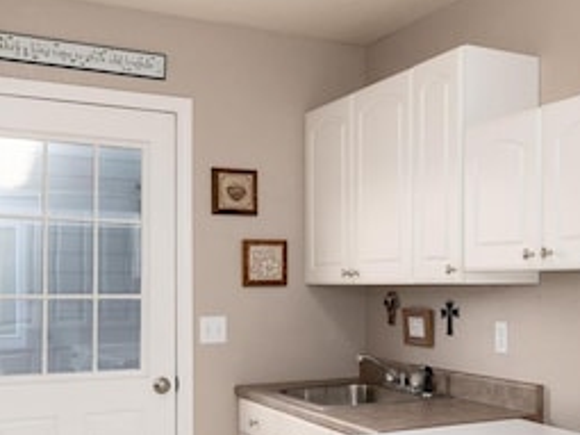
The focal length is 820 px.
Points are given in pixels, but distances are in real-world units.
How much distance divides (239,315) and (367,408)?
3.04 feet

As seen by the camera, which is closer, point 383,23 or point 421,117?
point 421,117

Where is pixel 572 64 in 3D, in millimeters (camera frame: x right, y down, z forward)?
(948, -510, 2707)

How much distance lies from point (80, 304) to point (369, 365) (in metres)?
1.26

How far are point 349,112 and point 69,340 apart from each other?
147 cm

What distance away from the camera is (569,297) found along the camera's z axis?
2650mm

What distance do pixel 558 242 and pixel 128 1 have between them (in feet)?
6.75

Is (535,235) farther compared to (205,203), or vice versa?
(205,203)

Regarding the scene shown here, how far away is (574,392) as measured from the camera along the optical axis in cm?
259

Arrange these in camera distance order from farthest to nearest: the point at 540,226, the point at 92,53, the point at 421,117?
the point at 92,53 → the point at 421,117 → the point at 540,226

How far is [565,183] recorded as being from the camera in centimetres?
231

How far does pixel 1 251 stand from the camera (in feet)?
11.0

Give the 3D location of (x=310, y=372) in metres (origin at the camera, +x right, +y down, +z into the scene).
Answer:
(0.10, 0.72, 3.77)

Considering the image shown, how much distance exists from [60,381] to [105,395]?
19 cm

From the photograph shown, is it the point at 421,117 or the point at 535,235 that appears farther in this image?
the point at 421,117

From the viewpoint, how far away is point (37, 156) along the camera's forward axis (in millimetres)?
3435

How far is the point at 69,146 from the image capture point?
3488 mm

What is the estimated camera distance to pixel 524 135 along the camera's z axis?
97.6 inches

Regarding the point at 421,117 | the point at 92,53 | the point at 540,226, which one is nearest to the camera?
the point at 540,226

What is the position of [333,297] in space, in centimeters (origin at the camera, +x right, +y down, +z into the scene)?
(21, 38, 388)

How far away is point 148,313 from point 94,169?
2.06 ft

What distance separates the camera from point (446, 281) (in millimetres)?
2790

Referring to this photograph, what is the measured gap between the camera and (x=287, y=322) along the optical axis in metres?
3.76
